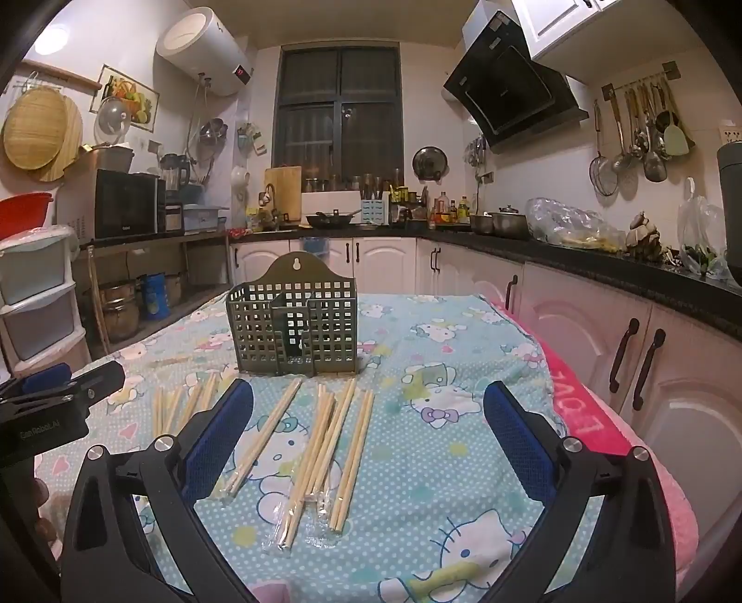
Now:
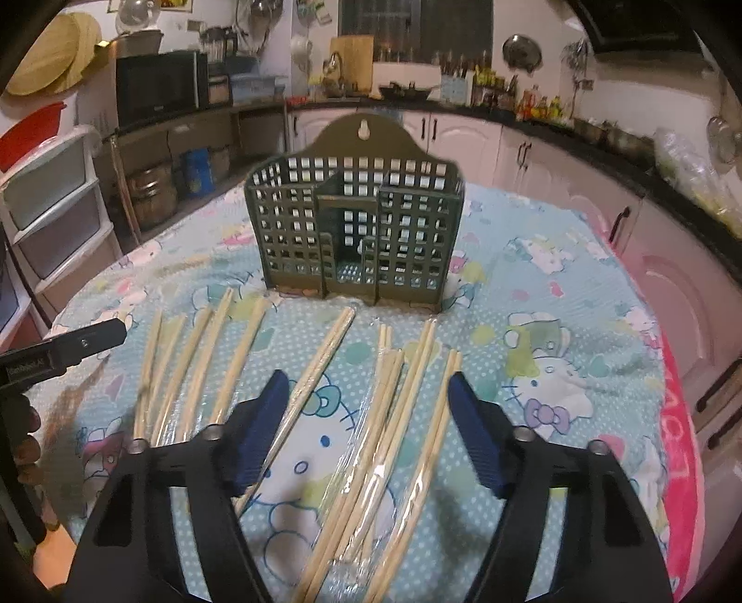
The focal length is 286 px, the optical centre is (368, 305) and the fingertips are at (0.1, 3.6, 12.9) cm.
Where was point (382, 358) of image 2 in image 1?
[320, 398]
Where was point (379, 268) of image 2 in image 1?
[314, 351]
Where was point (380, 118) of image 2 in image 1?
[306, 254]
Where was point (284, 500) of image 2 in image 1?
[268, 475]
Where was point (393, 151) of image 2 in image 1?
[315, 277]
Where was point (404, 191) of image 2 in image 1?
[325, 300]
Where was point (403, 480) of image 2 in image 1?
[343, 455]
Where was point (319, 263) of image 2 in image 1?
[275, 352]
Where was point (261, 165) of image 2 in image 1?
[233, 290]
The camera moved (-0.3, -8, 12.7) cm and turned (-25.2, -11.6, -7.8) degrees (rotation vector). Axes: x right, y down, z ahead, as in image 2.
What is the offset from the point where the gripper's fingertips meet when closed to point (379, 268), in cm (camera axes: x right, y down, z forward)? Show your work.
In image 1: (314, 351)
Lens distortion: small
Corrected for the turn = (314, 351) rotated by (25.2, 11.6, 7.8) degrees = (376, 219)
Parallax in y = 219 - 268 = -49 px
Pixels from centre = 219 - 305 = -86 px
Depth = (focal length · move down - pixels from centre · move ahead) / parallax = (286 · (-8) - (-86) · 12.7) / (-49) = (-2288 - (-1092.2)) / (-49) = -1195.8 / (-49) = 24.4 cm
Right of the camera = (x - centre x) · depth / focal length = (379 - 368) · 24.4 / 286 = 0.9 cm
Down from the camera = (y - centre y) · depth / focal length = (268 - 305) · 24.4 / 286 = -3.2 cm
From the fingertips = (right, down, depth) - fingertips = (0.9, -3.2, 24.4) - (0.1, 3.6, 12.9) = (0.8, -6.8, 11.5) cm
Between the fingers? no
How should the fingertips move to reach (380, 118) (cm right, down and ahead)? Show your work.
In image 1: (306, 254)
Lens distortion: too large to triangulate
Estimated depth ≈ 22.2 cm
Right of the camera ≈ 1.0 cm
Down from the camera ≈ -17.2 cm
From the fingertips = (right, down, depth) - fingertips = (1.0, -17.2, 22.2) - (0.1, 3.6, 12.9) = (0.9, -20.8, 9.3) cm
Between the fingers? no
